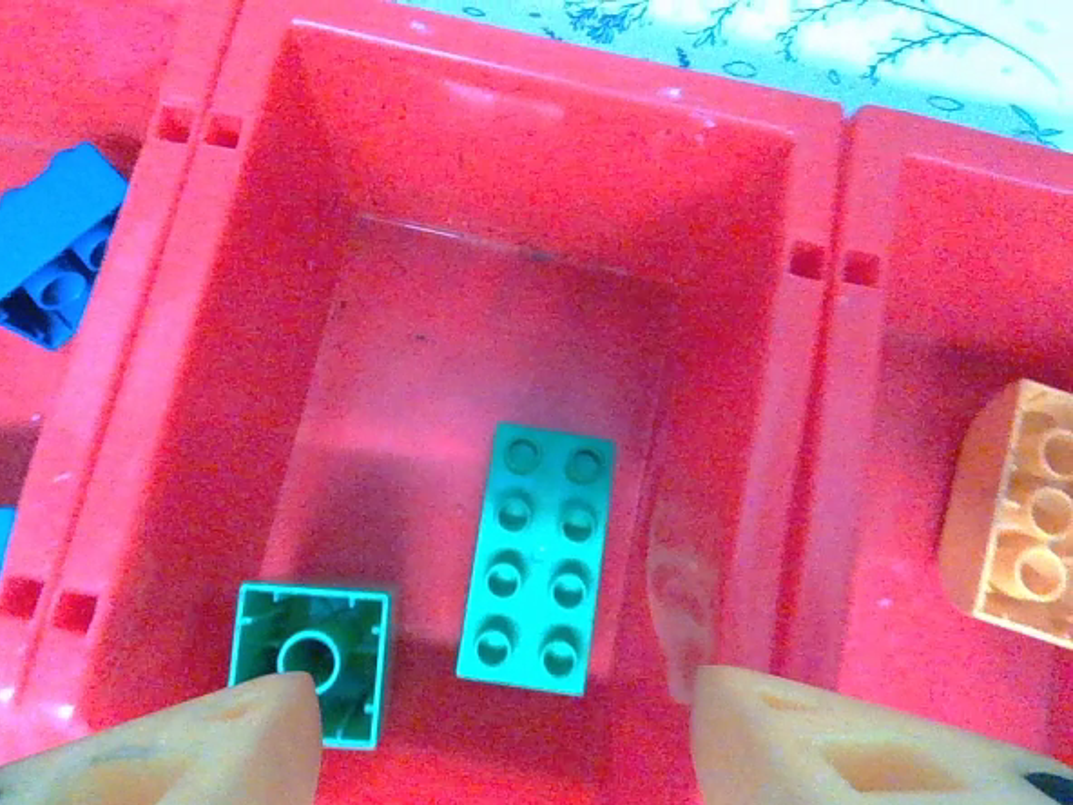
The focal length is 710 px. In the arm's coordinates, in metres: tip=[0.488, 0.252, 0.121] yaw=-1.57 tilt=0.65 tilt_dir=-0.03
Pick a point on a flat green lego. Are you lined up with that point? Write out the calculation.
Flat green lego: at (539, 557)
Where the gripper would land if it went straight down: (495, 651)
Error right in the picture ~ 0.012 m
Error up in the picture ~ 0.022 m
Picture right, in the arm's axes = (cos(yaw), sin(yaw)) = (cos(-1.57), sin(-1.57)) = (0.001, -1.000)
Picture up, in the arm's axes = (-sin(yaw), cos(yaw)) = (1.000, 0.001)
Move = error right * picture right + error up * picture up = 0.012 * (0.001, -1.000) + 0.022 * (1.000, 0.001) = (0.022, -0.012) m
Goal = tip + move = (0.488, 0.252) + (0.022, -0.012) = (0.510, 0.240) m
Length of the move = sqrt(0.022**2 + (-0.012)**2) = 0.025 m
Lined up (within 0.02 m)? 0.025 >= 0.02, so no
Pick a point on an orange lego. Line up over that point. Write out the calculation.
Orange lego: at (1015, 514)
Where the gripper would land if it went straight down: (495, 651)
Error right in the picture ~ 0.135 m
Error up in the picture ~ 0.031 m
Picture right, in the arm's axes = (cos(yaw), sin(yaw)) = (cos(-1.57), sin(-1.57)) = (0.001, -1.000)
Picture up, in the arm's axes = (-sin(yaw), cos(yaw)) = (1.000, 0.001)
Move = error right * picture right + error up * picture up = 0.135 * (0.001, -1.000) + 0.031 * (1.000, 0.001) = (0.031, -0.135) m
Goal = tip + move = (0.488, 0.252) + (0.031, -0.135) = (0.519, 0.117) m
Length of the move = sqrt(0.031**2 + (-0.135)**2) = 0.139 m
Lined up to begin with (within 0.02 m)? 0.139 >= 0.02, so no
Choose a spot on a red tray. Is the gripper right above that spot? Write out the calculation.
Red tray: at (457, 73)
Where the gripper would land if it went straight down: (495, 651)
Error right in the picture ~ -0.007 m
Error up in the picture ~ 0.114 m
Picture right, in the arm's axes = (cos(yaw), sin(yaw)) = (cos(-1.57), sin(-1.57)) = (0.001, -1.000)
Picture up, in the arm's axes = (-sin(yaw), cos(yaw)) = (1.000, 0.001)
Move = error right * picture right + error up * picture up = -0.007 * (0.001, -1.000) + 0.114 * (1.000, 0.001) = (0.114, 0.007) m
Goal = tip + move = (0.488, 0.252) + (0.114, 0.007) = (0.602, 0.259) m
Length of the move = sqrt(0.114**2 + 0.007**2) = 0.114 m
Lined up (within 0.02 m)? 0.114 >= 0.02, so no
